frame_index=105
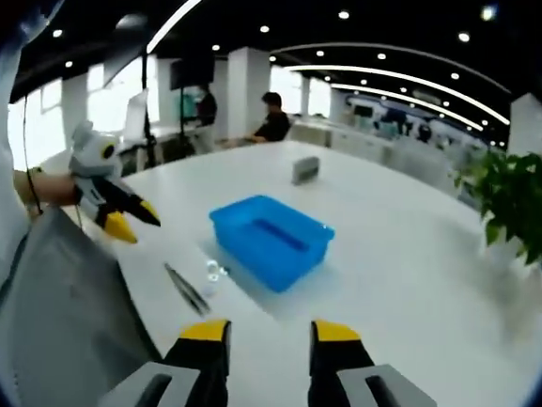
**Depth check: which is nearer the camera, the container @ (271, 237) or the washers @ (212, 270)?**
The washers

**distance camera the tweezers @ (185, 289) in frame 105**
About 0.23 m

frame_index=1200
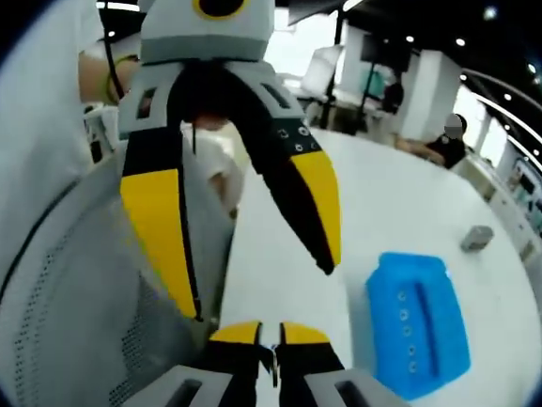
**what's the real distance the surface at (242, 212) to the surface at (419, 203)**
About 0.43 m

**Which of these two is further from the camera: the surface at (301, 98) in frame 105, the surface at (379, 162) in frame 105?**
The surface at (301, 98) in frame 105

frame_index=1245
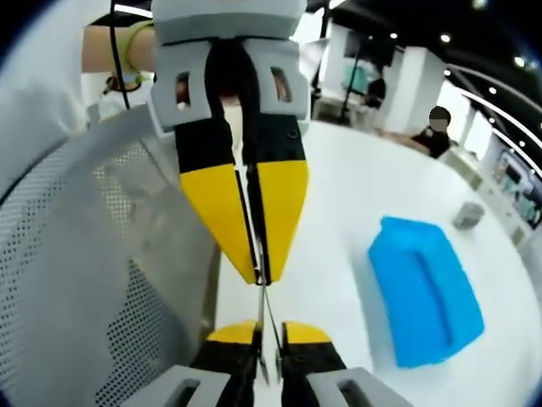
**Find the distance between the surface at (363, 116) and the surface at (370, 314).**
About 2.38 m

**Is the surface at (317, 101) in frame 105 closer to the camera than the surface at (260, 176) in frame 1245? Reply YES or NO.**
NO

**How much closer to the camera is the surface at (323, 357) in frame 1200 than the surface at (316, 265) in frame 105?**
0.23 m

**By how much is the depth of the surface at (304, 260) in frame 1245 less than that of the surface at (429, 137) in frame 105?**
3.38 m

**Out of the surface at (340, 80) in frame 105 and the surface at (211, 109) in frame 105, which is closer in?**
The surface at (211, 109) in frame 105

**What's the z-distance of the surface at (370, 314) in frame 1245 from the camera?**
About 0.16 m

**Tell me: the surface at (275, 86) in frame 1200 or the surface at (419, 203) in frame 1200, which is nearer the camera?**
The surface at (275, 86) in frame 1200

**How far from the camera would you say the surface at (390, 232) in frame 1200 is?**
About 0.30 m

